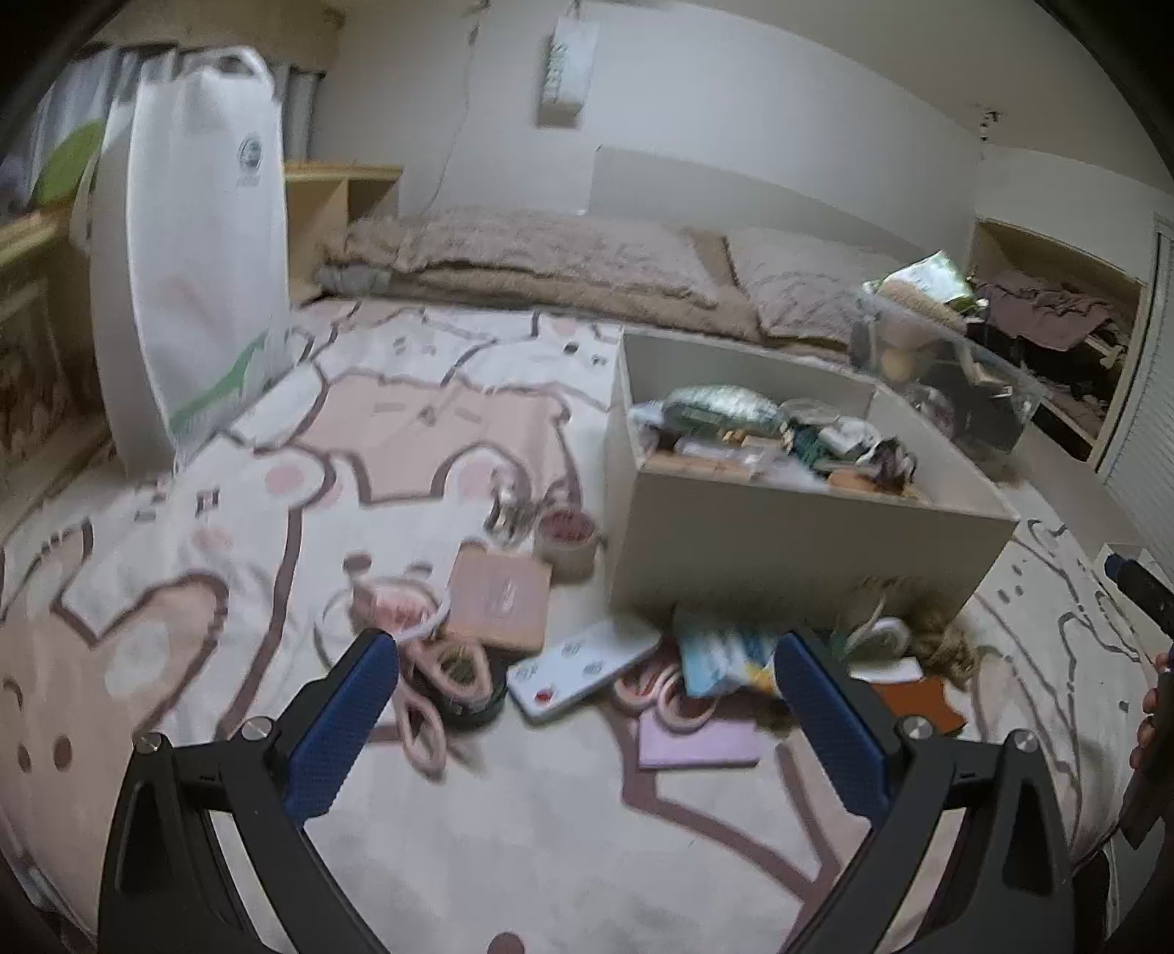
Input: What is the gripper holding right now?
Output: Nothing, its jaws are open
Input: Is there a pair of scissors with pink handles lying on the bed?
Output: Yes, pink-handled scissors are lying on the bed.
Input: The white box near x=793, y=544 to the tape roll near x=567, y=540, how far in millimeters?
Output: 145 mm
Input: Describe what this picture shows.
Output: An open gripper with blue pads faces a bed with a cartoon-patterned sheet, where small items such as scissors and tape lie in front of a white box full of odds and ends, with a tall white bag to the left.
